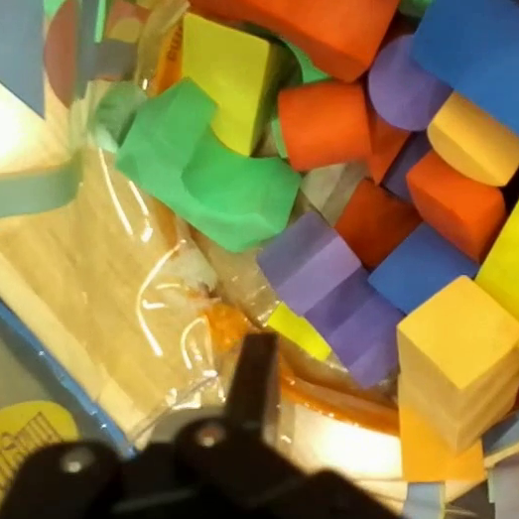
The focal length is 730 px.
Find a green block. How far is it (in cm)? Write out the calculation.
Location: (228, 191)
Opposite edges: (139, 111), (279, 230)
Span in pixels = sqrt((279 - 139)^2 + (230 - 111)^2) = 184 px
True span ≈ 8.2 cm
Depth = focal length * true span / span in pixels = 730 * 8.2 / 184 = 32.5 cm
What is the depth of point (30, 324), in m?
0.41
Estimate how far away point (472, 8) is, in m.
0.24
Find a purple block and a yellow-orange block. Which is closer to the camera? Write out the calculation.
Purple block: at (308, 260), depth ≈ 31.3 cm
Yellow-orange block: at (475, 143), depth ≈ 26.8 cm
Compare the depths: 26.8 < 31.3
Closer: yellow-orange block
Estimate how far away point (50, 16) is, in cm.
22.8
